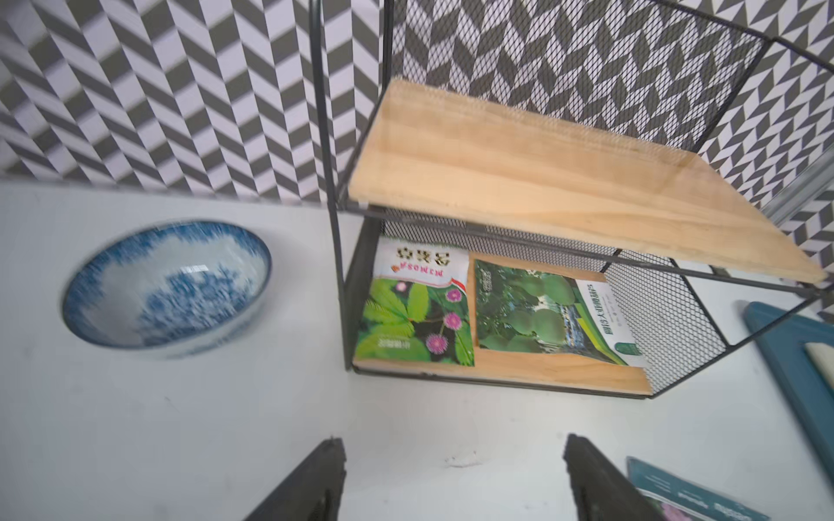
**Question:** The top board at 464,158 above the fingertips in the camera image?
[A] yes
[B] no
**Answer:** A

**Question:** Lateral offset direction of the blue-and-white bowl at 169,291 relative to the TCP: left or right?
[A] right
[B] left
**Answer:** B

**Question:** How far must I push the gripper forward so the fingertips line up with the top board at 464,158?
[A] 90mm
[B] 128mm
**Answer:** B

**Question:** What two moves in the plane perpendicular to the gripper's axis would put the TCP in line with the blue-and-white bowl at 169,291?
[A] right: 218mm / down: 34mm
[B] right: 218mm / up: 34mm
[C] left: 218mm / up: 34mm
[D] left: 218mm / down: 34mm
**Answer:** D

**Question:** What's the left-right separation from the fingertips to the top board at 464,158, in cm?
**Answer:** Right: 2.0cm

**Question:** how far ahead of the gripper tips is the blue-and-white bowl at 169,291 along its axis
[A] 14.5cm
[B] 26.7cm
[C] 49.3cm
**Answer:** A

